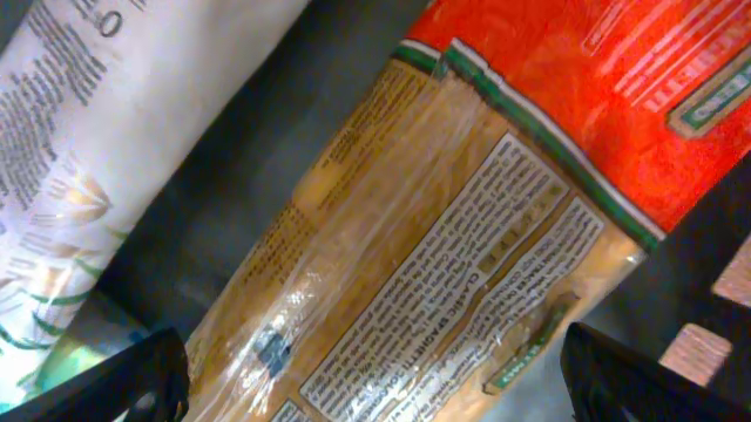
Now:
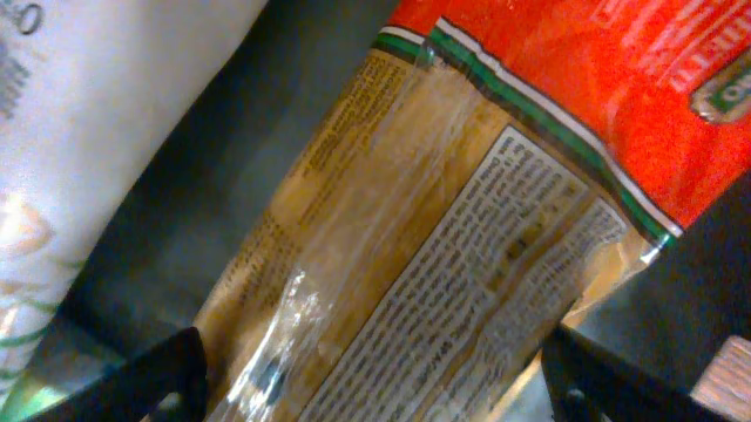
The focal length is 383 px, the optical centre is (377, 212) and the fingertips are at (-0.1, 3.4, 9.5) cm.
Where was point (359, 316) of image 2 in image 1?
[368, 292]
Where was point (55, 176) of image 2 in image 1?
[118, 156]
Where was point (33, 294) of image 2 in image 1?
[86, 259]
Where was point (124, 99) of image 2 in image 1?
[179, 93]
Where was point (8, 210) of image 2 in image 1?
[75, 184]
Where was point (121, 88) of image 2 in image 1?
[177, 84]
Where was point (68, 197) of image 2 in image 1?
[126, 175]
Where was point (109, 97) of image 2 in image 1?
[167, 92]
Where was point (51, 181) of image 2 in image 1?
[114, 160]
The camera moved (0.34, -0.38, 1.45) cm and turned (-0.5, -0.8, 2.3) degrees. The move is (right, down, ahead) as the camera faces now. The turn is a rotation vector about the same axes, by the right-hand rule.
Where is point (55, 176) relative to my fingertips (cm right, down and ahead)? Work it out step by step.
Match in image 1: (118, 156)
Lens distortion: small
Without the rotation = (118, 156) rotated by (0.5, 0.8, -2.3) degrees = (123, 163)
Disparity in x = 123 - 55 = 68 px
Pixels from centre = 123 - 377 = -254 px
Depth = (focal length · move right - pixels from centre · move ahead) / disparity = (383 · 0.34 - (-254) · 1.45) / 68 = (130.22 - (-368.3)) / 68 = 498.52 / 68 = 7.3 cm
Right of the camera = (x - centre x) · depth / focal length = (55 - 377) · 7.3 / 383 = -6.1 cm
Down from the camera = (y - centre y) · depth / focal length = (176 - 212) · 7.3 / 383 = -0.7 cm
From the fingertips = (right, down, depth) - fingertips = (-6.1, -0.7, 7.3) - (-0.1, 3.4, 9.5) = (-6.0, -4.1, -2.2) cm
Between the fingers? no
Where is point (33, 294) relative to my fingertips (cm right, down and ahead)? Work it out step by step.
Match in image 1: (86, 259)
Lens distortion: small
Without the rotation = (86, 259) rotated by (0.5, 0.8, -2.3) degrees = (97, 267)
Disparity in x = 97 - 33 = 64 px
Pixels from centre = 97 - 377 = -280 px
Depth = (focal length · move right - pixels from centre · move ahead) / disparity = (383 · 0.34 - (-280) · 1.45) / 64 = (130.22 - (-406)) / 64 = 536.22 / 64 = 8.4 cm
Right of the camera = (x - centre x) · depth / focal length = (33 - 377) · 8.4 / 383 = -7.5 cm
Down from the camera = (y - centre y) · depth / focal length = (294 - 212) · 8.4 / 383 = 1.8 cm
From the fingertips = (right, down, depth) - fingertips = (-7.5, 1.8, 8.4) - (-0.1, 3.4, 9.5) = (-7.4, -1.6, -1.1) cm
Between the fingers? no
